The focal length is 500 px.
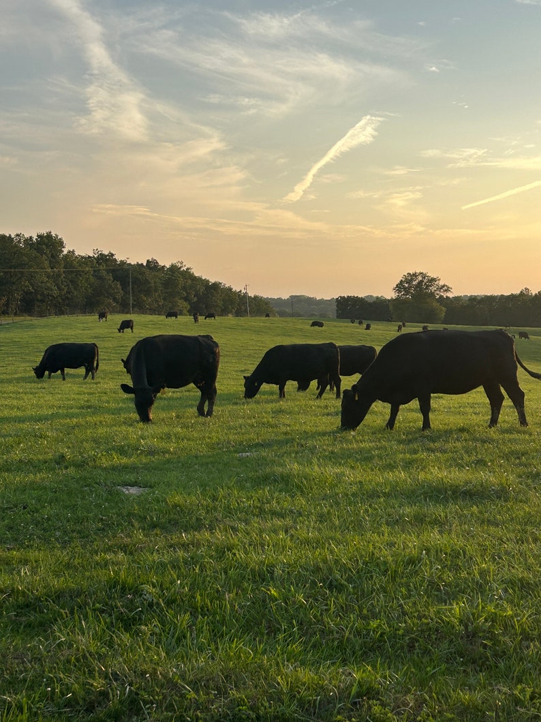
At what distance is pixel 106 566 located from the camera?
182 inches

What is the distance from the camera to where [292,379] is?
19250 mm

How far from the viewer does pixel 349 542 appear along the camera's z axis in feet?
16.2

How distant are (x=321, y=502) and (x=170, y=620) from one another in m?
3.02

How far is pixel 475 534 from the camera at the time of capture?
17.0 feet

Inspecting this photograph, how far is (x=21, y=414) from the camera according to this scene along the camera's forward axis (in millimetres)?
15039

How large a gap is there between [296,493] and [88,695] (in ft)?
13.6

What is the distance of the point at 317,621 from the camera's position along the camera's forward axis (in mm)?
3723

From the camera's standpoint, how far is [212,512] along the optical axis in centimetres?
612

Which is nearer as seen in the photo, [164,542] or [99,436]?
[164,542]

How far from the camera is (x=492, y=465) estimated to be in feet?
27.0

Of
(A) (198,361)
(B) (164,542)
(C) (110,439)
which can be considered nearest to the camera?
(B) (164,542)

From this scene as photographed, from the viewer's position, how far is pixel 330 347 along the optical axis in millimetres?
19969

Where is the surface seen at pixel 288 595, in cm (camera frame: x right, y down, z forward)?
(14, 188, 399)

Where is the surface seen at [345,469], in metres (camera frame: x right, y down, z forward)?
(1.21, 1.74, 8.01)

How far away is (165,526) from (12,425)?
9030mm

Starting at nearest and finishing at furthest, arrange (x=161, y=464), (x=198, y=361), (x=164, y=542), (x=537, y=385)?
(x=164, y=542)
(x=161, y=464)
(x=198, y=361)
(x=537, y=385)

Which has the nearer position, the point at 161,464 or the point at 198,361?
the point at 161,464

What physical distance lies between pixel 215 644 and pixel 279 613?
59cm

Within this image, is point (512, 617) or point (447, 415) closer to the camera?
point (512, 617)

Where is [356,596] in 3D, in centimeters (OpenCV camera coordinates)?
(70, 190, 402)

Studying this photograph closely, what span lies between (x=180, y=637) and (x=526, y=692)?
2.22 m

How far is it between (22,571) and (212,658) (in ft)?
7.34
